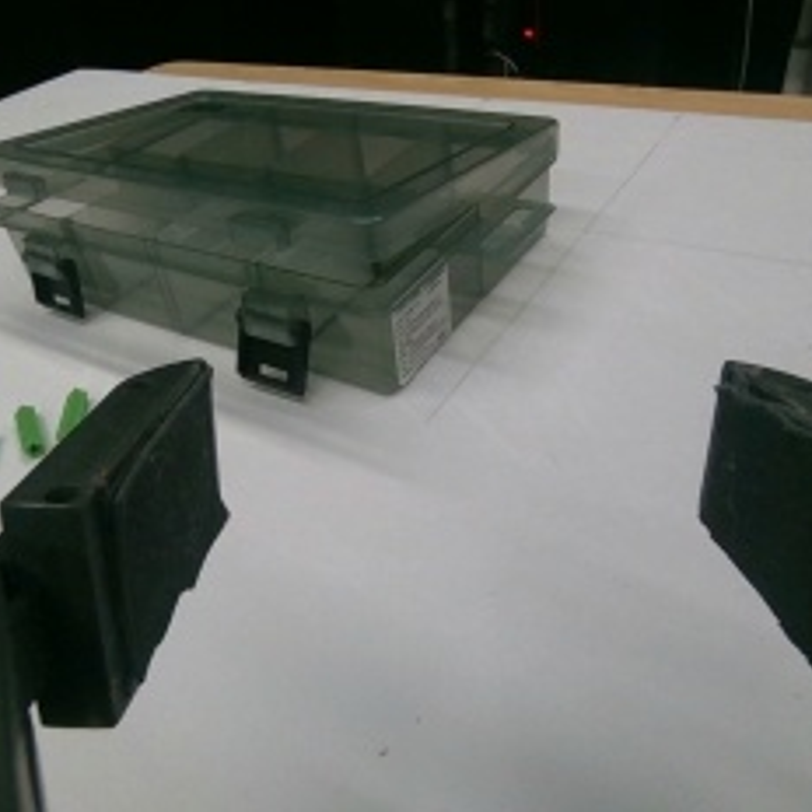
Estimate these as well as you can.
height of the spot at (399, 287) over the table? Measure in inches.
1.5 inches

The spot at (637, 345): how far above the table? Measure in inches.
0.0 inches

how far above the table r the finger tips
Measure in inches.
3.1 inches

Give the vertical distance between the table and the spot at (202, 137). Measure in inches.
1.6 inches

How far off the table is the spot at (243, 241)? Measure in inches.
2.0 inches

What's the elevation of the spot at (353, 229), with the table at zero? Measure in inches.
2.3 inches

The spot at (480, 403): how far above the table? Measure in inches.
0.0 inches

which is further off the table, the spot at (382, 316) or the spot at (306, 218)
The spot at (306, 218)

